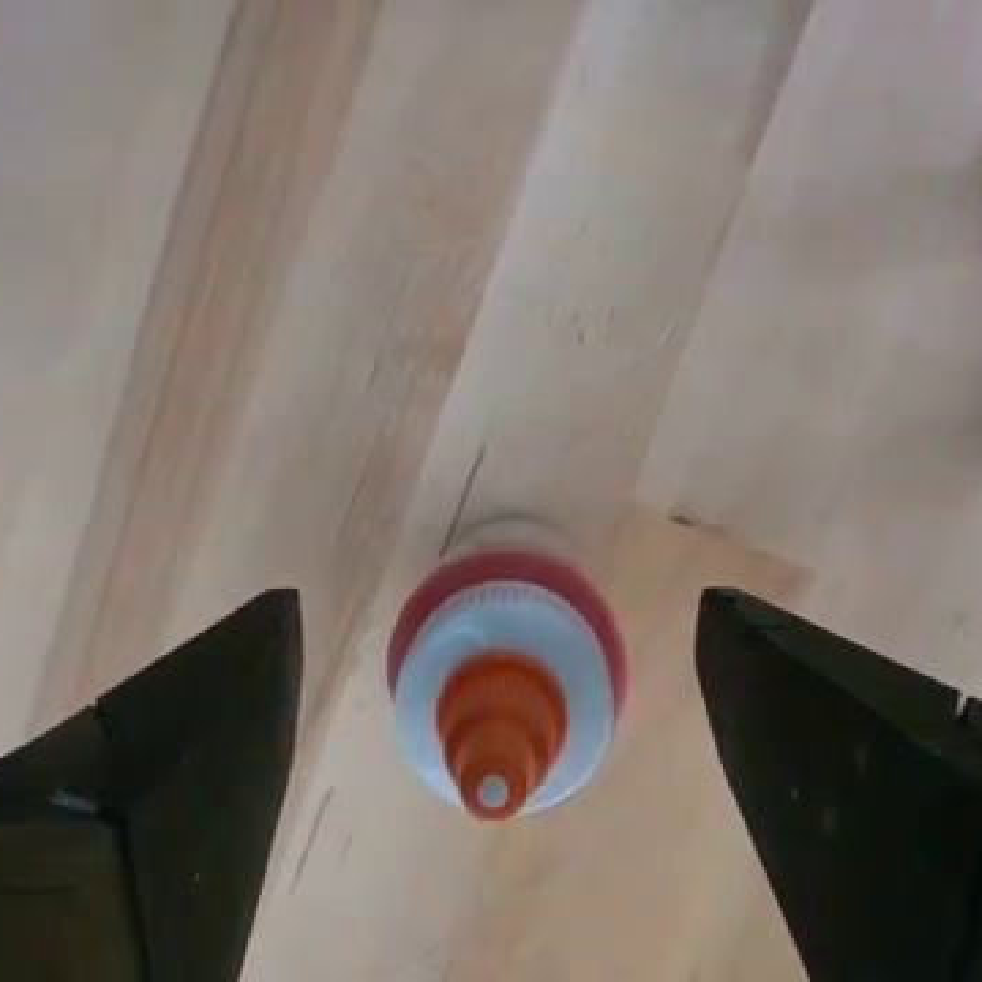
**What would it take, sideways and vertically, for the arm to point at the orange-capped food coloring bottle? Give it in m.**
Left 0.003 m, then down 0.002 m

